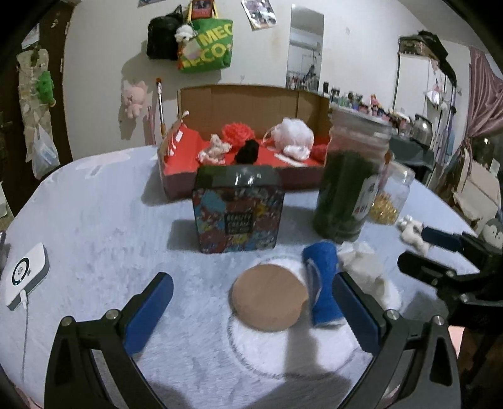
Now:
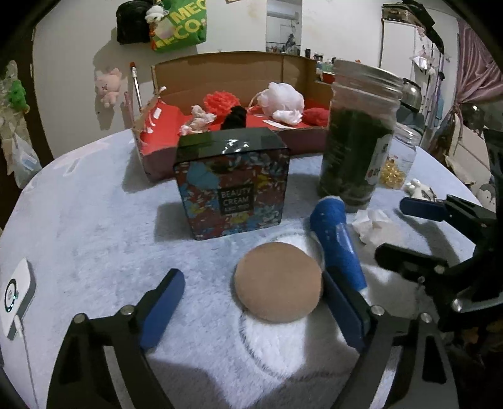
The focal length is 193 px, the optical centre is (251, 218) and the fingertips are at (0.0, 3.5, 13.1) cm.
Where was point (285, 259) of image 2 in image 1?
[275, 278]
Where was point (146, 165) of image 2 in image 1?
[166, 184]
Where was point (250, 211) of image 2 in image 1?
[249, 234]
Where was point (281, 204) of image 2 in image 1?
[276, 231]
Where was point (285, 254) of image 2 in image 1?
[276, 274]
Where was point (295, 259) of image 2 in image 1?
[283, 279]
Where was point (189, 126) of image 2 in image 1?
[206, 154]
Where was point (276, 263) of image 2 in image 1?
[267, 280]
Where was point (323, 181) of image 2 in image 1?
[317, 215]
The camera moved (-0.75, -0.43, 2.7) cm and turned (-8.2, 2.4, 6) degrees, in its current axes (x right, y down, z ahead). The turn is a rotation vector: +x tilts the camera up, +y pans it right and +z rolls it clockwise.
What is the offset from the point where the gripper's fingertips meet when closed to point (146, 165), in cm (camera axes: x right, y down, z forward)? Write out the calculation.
Match in image 1: (166, 184)
Lens distortion: too large to triangulate
Estimated depth ≈ 16.5 cm
Right of the camera ≈ -10.4 cm
Down from the camera ≈ -5.1 cm
From the fingertips = (right, down, depth) - fingertips = (-10.4, -5.1, 16.5) - (0.0, 3.5, 13.1) = (-10.4, -8.6, 3.4) cm
If I closed now, would that point be between the fingertips? no
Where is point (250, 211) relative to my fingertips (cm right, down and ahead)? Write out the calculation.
Match in image 1: (249, 234)
Lens distortion: small
Corrected for the turn = (249, 234) rotated by (8.2, -2.4, -6) degrees = (241, 207)
Parallax in x = 241 - 250 = -9 px, too small to triangulate
Estimated depth ≈ 13.0 cm
Right of the camera = (x - centre x) * depth / focal length = (250 - 251) * 13.0 / 193 = -0.1 cm
Down from the camera = (y - centre y) * depth / focal length = (211 - 218) * 13.0 / 193 = -0.5 cm
From the fingertips = (right, down, depth) - fingertips = (-0.1, -0.5, 13.0) - (0.0, 3.5, 13.1) = (-0.1, -4.0, -0.1) cm
If I closed now, would that point be between the fingertips? no
